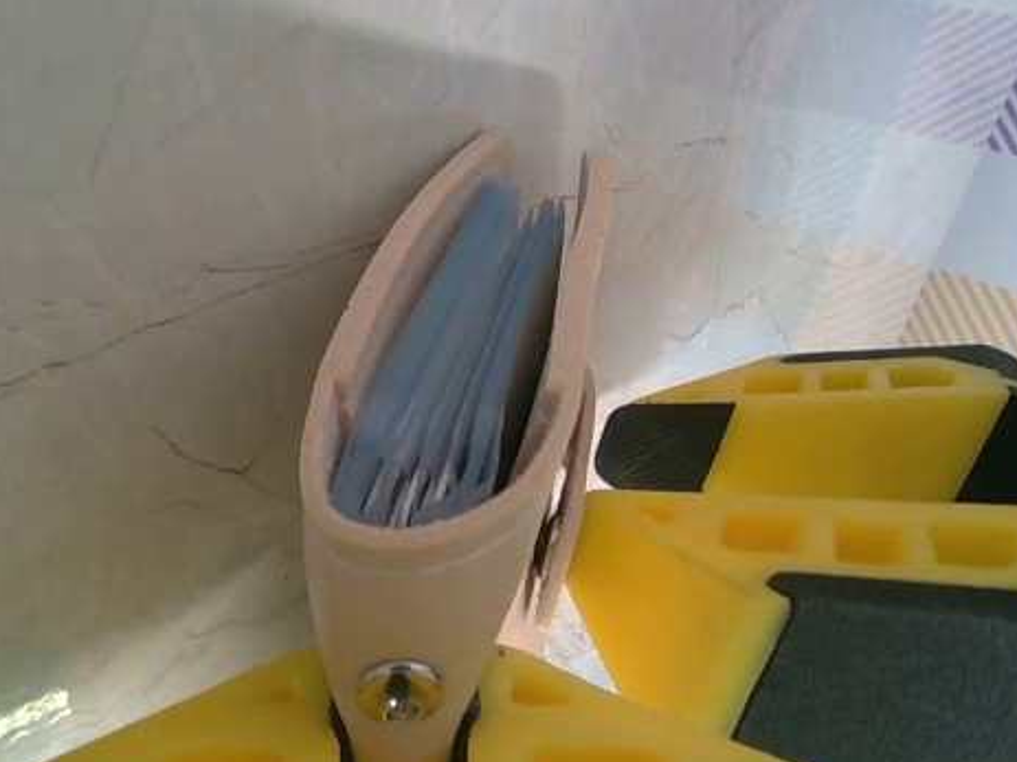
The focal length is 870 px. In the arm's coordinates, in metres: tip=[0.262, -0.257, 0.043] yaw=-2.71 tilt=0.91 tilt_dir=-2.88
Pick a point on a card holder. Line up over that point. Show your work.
Card holder: pixel (422, 598)
Spot straight below the gripper: (233, 582)
Gap right in the image ≈ -0.009 m (as if seen from straight overhead; perspective puts the point's pixel right of the landing spot)
Gap up in the image ≈ 0.030 m
Image right, in the arm's axes = (cos(yaw), sin(yaw)) = (cos(-2.71), sin(-2.71)) = (-0.908, -0.418)
Image up, in the arm's axes = (-sin(yaw), cos(yaw)) = (0.418, -0.908)
Move = gap right · image right + gap up · image up = -0.009 · (-0.908, -0.418) + 0.030 · (0.418, -0.908) = (0.021, -0.023) m
New position = tip + move = (0.262, -0.257) + (0.021, -0.023) = (0.283, -0.280) m
Length of the move = √(0.021² + (-0.023)²) = 0.031 m
Lined up to begin with (within 0.02 m)? 0.031 ≥ 0.02, so no
